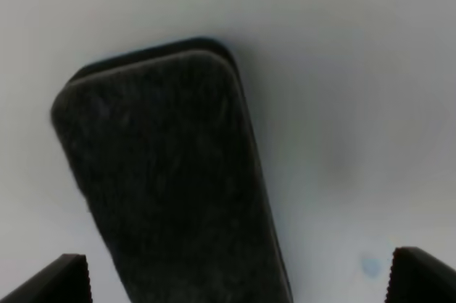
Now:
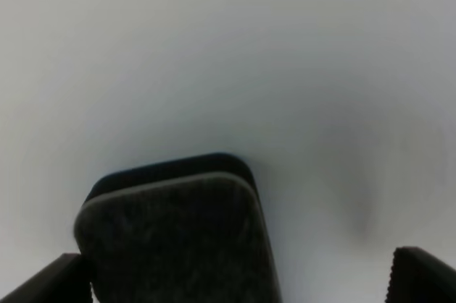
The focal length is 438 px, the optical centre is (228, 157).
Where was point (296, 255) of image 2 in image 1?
[284, 155]
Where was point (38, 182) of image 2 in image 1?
[17, 81]
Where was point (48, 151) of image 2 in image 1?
[24, 47]
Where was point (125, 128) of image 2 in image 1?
[101, 19]
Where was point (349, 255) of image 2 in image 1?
[338, 154]
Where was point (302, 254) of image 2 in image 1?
[290, 153]
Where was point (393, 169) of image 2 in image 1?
[382, 58]
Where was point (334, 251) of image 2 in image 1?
[323, 149]
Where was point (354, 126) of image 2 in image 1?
[340, 11]
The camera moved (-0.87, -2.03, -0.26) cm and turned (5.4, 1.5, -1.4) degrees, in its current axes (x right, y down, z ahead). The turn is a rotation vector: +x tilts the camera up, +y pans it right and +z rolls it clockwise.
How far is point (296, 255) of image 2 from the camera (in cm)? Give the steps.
Match in image 1: (284, 155)
Lens distortion: small
With the camera's turn undone = (284, 155) rotated by (-5.4, -1.5, 1.4) degrees = (272, 198)
Shift in y = 198 - 255 = -57 px
Pixels from centre = 198 - 157 = 41 px
Depth = (focal length * move down - pixels from centre * move ahead) / shift = (438 * (-2.03) - 41 * (-0.26)) / (-57) = (-889.14 - (-10.66)) / (-57) = -878.48 / (-57) = 15.4 cm
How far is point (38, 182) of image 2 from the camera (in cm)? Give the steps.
Match in image 1: (17, 81)
Lens distortion: small
With the camera's turn undone = (17, 81) rotated by (-5.4, -1.5, 1.4) degrees = (7, 117)
Shift in y = 117 - 182 = -65 px
Pixels from centre = 117 - 157 = -40 px
Depth = (focal length * move down - pixels from centre * move ahead) / shift = (438 * (-2.03) - (-40) * (-0.26)) / (-65) = (-889.14 - 10.4) / (-65) = -899.54 / (-65) = 13.8 cm
